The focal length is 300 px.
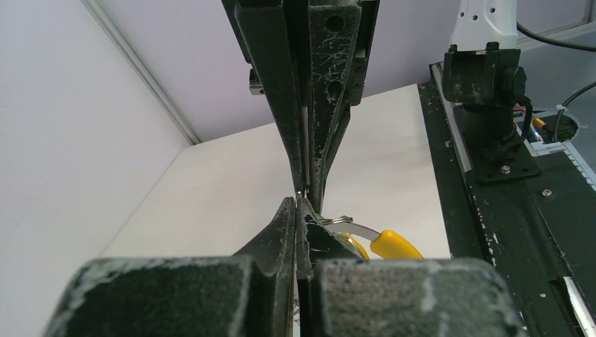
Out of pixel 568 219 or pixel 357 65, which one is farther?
pixel 568 219

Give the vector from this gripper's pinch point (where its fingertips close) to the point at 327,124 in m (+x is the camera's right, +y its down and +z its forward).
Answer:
(0.017, -0.042, 0.010)

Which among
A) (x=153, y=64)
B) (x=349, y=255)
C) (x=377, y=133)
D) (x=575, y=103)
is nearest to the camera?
(x=349, y=255)

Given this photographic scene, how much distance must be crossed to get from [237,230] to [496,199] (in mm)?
400

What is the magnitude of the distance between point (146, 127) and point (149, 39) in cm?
23.3

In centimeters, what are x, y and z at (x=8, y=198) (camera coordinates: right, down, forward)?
(-52.7, 5.0, 54.1)

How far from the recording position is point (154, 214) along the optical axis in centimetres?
70.8

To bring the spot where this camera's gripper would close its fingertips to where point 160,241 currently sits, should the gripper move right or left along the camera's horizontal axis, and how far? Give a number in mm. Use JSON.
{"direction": "left", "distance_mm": 282}

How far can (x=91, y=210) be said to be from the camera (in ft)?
2.181

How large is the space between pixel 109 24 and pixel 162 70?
159 millimetres

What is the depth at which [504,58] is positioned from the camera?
353 millimetres

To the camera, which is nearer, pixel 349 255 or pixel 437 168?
pixel 349 255

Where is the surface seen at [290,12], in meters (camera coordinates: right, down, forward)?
(-0.004, -0.068, 0.130)

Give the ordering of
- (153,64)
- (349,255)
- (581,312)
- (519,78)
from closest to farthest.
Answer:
(349,255) → (581,312) → (519,78) → (153,64)

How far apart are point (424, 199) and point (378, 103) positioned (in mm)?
316

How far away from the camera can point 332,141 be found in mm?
187

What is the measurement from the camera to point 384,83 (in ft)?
2.466

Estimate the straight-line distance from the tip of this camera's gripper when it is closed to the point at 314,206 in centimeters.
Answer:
3.1

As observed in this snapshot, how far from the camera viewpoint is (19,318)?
528mm

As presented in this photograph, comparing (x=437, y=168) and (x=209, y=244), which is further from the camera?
(x=209, y=244)

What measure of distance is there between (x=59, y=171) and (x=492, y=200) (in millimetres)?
780

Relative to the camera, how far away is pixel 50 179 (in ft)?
1.985

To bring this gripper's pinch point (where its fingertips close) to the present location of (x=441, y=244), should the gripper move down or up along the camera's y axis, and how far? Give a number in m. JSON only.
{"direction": "down", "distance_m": 0.072}

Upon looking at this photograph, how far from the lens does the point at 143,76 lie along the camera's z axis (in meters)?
0.847

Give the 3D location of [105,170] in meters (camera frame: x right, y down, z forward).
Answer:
(-0.460, 0.000, 0.708)

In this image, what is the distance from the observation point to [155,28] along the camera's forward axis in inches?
30.61

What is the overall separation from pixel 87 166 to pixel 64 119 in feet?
0.359
